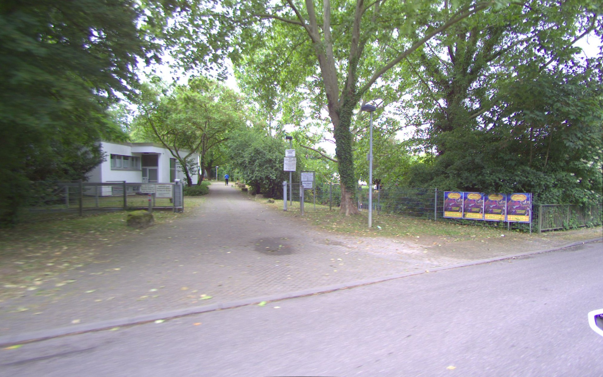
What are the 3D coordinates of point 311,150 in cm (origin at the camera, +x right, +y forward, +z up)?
(77, 3280, 407)

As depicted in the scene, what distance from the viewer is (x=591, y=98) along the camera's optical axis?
360 inches

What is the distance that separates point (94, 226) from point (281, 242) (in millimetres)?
5727

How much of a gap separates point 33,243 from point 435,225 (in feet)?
37.5

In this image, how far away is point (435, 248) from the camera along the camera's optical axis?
25.7 ft

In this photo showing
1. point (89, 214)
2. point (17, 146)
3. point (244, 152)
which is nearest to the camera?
point (17, 146)

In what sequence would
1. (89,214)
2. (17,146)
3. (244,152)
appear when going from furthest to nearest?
(244,152) → (89,214) → (17,146)

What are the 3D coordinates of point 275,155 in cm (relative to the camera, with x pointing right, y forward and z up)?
(-213, 2336, 257)

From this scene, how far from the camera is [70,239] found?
7.36 m

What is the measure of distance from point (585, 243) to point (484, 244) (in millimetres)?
3517

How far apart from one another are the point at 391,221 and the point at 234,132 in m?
16.1

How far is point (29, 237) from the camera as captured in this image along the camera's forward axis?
24.2 feet

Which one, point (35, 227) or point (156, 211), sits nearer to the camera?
point (35, 227)

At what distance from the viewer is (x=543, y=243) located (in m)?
9.11

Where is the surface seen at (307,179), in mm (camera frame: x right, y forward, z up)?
(164, 15156, 516)

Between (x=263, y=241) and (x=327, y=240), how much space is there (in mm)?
1784

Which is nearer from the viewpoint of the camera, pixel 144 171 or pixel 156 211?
pixel 156 211

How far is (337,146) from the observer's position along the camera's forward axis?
12.2 m

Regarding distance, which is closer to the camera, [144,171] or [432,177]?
[432,177]

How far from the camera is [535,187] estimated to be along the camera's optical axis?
10.8m

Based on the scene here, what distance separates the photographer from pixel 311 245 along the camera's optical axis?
7.86 metres

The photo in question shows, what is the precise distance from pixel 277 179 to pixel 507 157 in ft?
57.3

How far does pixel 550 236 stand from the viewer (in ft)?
32.3
